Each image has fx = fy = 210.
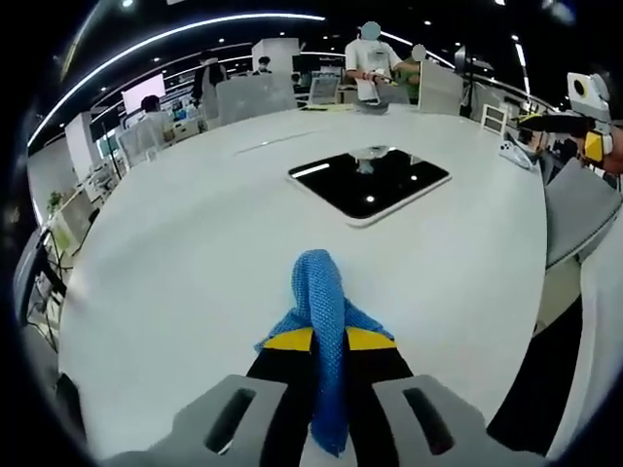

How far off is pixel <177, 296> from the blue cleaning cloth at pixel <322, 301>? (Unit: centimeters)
14.0

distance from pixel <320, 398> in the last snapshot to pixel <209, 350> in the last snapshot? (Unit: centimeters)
9.2

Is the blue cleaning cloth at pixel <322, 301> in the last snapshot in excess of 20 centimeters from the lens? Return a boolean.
false

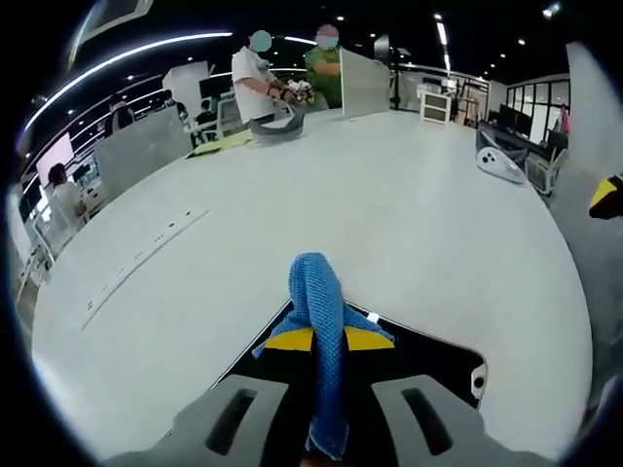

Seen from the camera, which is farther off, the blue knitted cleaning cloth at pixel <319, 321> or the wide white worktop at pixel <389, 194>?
wide white worktop

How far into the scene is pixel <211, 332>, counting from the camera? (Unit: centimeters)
13.4

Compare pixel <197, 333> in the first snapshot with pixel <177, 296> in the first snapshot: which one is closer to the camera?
pixel <197, 333> in the first snapshot

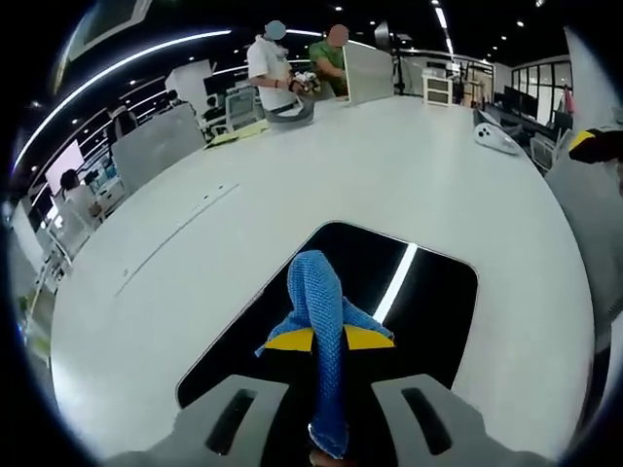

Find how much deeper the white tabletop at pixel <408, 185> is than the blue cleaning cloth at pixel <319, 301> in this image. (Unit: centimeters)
14.5

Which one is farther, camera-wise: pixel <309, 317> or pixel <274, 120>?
pixel <274, 120>

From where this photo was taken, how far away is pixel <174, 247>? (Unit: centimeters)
23.2

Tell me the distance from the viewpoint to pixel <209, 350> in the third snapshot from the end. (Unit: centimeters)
11.6

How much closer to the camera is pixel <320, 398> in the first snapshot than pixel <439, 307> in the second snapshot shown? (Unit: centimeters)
6.6

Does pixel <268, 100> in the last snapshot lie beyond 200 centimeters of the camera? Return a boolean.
false

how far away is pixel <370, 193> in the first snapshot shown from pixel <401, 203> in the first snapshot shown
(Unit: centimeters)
4.0

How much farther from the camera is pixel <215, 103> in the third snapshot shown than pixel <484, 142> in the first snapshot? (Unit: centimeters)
235.4

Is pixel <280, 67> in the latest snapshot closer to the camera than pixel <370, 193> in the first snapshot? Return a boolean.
false

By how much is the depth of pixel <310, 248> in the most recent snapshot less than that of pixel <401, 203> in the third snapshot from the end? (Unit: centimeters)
3.8

